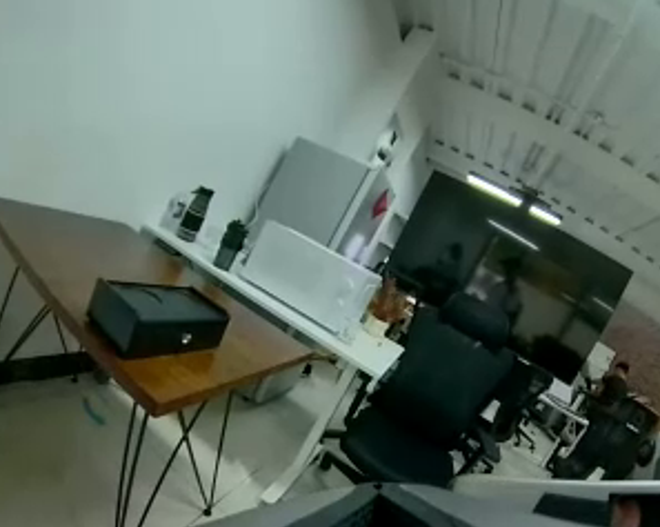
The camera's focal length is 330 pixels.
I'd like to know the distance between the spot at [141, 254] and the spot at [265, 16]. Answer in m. 1.160
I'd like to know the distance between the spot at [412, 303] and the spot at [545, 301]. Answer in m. 0.722
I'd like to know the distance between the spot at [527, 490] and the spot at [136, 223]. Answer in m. 1.591
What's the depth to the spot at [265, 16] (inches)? 54.7
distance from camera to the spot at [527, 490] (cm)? 11.1
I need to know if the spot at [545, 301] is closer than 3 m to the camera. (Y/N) Y.
